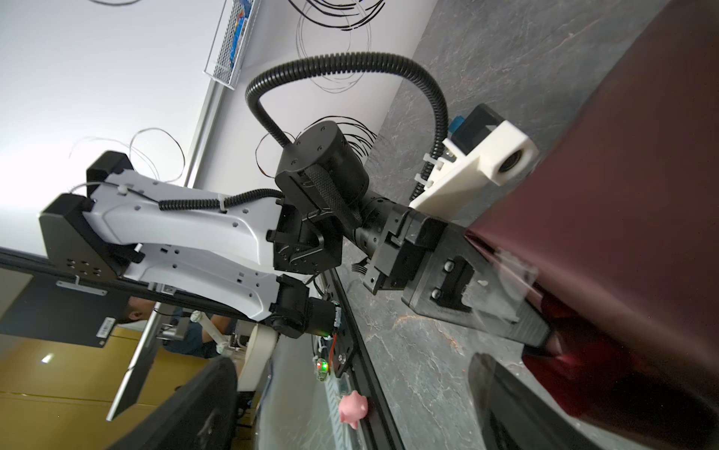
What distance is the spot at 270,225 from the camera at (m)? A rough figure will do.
Looks like 0.27 m.
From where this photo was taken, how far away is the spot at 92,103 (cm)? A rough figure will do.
It's roughly 55 cm from the lens.
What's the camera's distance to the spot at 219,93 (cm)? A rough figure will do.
It's roughly 58 cm from the lens.
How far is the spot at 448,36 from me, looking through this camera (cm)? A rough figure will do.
Estimated at 50 cm.
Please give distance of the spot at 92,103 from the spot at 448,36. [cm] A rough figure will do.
The distance is about 77 cm.
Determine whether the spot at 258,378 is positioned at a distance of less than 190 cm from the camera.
yep
